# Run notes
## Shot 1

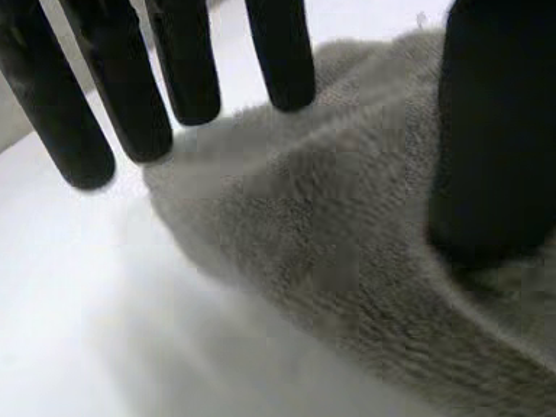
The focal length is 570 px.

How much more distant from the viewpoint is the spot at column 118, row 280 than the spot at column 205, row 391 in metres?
0.087 meters
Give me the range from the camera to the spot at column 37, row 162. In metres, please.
0.521 meters
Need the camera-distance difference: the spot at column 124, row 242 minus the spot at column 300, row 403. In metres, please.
0.140 meters
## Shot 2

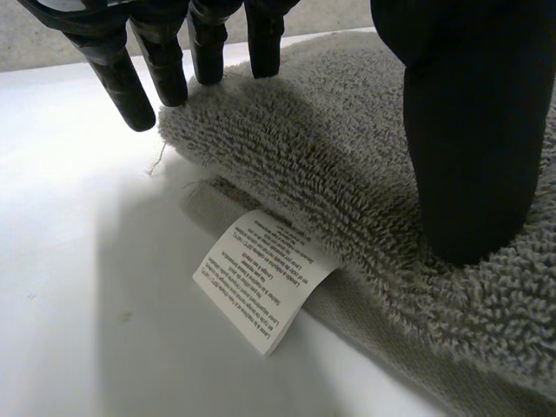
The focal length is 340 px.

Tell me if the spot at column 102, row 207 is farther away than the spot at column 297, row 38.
nope
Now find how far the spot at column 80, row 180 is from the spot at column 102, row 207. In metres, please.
0.046 meters
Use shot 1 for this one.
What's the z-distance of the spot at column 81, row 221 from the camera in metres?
0.374 meters
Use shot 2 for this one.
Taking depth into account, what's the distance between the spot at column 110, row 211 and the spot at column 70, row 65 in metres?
0.412 meters
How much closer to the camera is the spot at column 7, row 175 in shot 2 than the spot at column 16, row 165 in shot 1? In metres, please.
0.251 meters
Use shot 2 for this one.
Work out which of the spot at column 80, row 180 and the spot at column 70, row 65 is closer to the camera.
the spot at column 80, row 180
